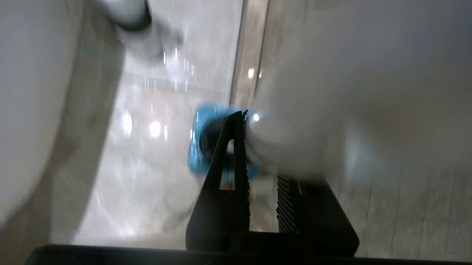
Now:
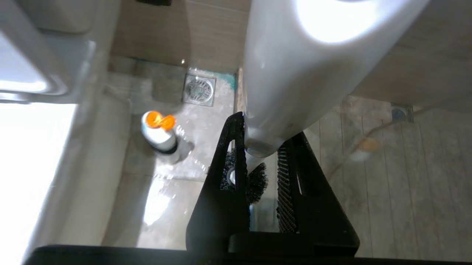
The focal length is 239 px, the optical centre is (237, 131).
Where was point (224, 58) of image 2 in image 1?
out of view
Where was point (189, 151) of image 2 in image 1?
[175, 48]
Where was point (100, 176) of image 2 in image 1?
[21, 57]
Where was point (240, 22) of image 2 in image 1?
out of view
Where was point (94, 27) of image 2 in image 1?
out of view
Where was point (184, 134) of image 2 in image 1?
[170, 20]
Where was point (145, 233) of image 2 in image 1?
[109, 153]
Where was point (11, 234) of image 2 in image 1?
out of view
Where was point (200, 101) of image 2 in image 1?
out of view
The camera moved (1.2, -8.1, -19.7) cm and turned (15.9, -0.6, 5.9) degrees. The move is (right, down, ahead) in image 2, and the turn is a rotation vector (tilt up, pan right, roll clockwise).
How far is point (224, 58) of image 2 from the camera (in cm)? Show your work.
Same point in image 1: out of view, so can't triangulate
Depth by eye ≈ 72.8 cm
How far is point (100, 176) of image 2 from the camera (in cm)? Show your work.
Same point in image 1: (21, 57)
Lens distortion: small
Corrected for the turn = (21, 57) rotated by (-15.9, 0.6, -5.9) degrees = (30, 147)
Shift in x = 30 - 100 = -70 px
Pixels from centre = 30 - 237 = -207 px
Depth = (focal length · move right - pixels from centre · move ahead) / shift = (239 · 1.2 - (-207) · (-19.7)) / (-70) = (286.8 - 4077.9) / (-70) = -3791.1 / (-70) = 54.2 cm
